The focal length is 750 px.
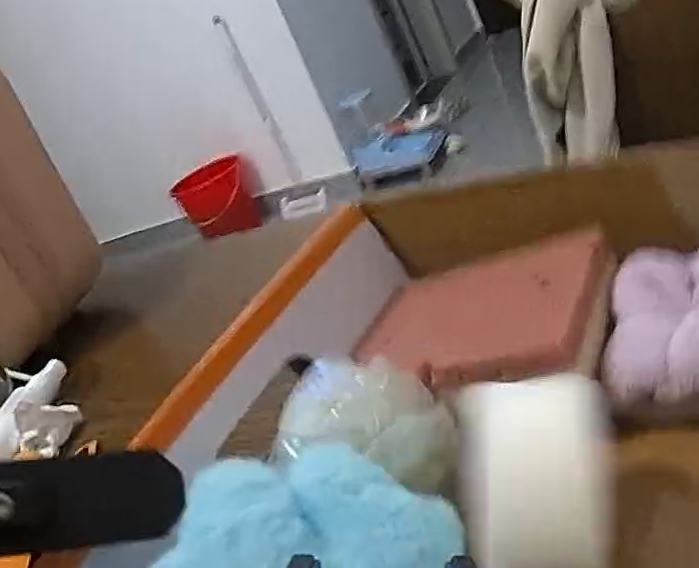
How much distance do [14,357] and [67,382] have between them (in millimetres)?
49

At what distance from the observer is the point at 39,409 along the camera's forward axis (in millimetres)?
401

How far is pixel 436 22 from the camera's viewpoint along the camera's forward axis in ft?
12.831

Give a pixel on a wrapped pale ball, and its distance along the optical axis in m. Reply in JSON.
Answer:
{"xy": [369, 416], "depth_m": 0.214}

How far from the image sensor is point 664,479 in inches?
8.45

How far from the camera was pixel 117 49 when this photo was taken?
285.6 centimetres

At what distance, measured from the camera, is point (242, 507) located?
0.569 ft

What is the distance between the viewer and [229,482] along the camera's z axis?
183 millimetres

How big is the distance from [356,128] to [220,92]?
0.546 meters

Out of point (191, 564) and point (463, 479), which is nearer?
point (191, 564)

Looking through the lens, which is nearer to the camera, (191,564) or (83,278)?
(191,564)

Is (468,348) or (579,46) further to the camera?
(579,46)

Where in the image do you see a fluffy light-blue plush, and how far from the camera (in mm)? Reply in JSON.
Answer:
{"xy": [350, 557], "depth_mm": 146}

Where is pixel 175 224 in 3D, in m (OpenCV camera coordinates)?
(-0.770, -0.276, 3.259)

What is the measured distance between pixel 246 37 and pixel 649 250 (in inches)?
102.88

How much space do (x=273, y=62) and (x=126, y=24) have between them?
0.649 m

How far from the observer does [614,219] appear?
0.279m

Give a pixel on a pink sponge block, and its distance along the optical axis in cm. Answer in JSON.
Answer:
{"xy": [490, 316], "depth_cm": 26.0}

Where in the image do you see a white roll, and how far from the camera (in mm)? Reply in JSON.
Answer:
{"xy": [539, 487], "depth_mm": 181}

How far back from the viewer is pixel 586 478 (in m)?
0.178

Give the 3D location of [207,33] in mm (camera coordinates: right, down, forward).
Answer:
(-539, -967, 2707)
